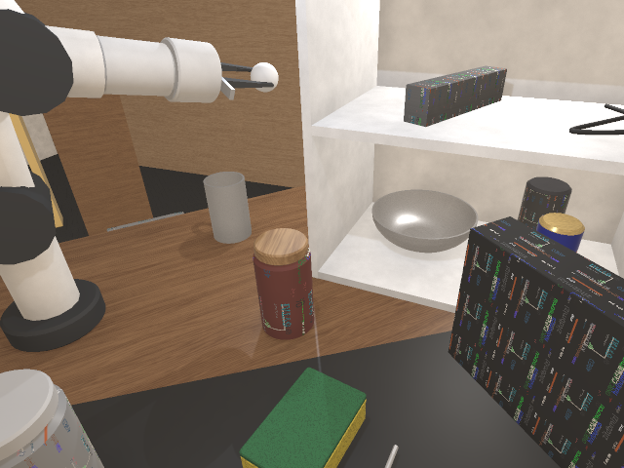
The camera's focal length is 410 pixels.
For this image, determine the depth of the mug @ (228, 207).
28.8 inches.
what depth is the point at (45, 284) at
21.4 inches.
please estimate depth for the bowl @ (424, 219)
30.3 inches.
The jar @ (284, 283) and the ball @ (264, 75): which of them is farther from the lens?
The ball.
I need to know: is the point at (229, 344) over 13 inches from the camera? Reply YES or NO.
YES.
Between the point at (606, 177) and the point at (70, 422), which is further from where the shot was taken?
The point at (606, 177).
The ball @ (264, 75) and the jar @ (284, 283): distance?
11.6 inches.
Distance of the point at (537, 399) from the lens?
15.4 inches.
